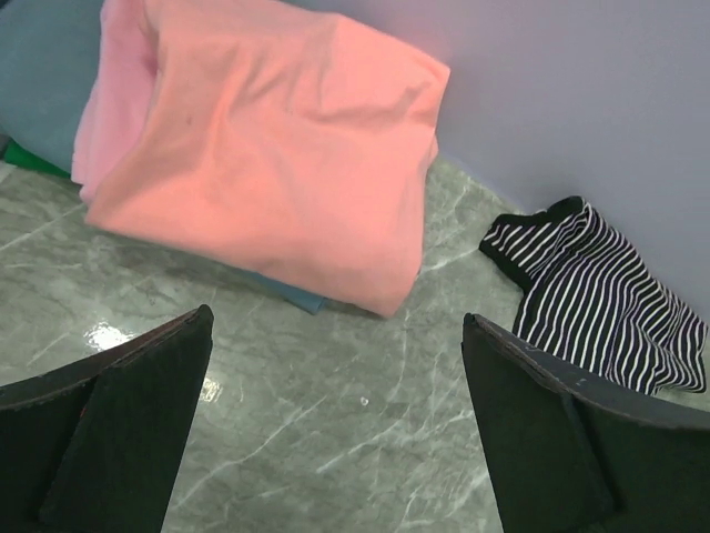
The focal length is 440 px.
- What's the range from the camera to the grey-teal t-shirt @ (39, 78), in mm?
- Around 292 millimeters.
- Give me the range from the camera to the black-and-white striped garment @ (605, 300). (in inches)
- Around 18.0 inches.
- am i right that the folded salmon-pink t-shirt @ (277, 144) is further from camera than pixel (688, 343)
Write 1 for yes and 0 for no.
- 0
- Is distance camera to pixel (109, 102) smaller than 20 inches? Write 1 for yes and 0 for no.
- 1
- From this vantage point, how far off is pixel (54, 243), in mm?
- Around 315 millimeters.
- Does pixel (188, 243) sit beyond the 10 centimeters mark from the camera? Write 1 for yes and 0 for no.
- 1
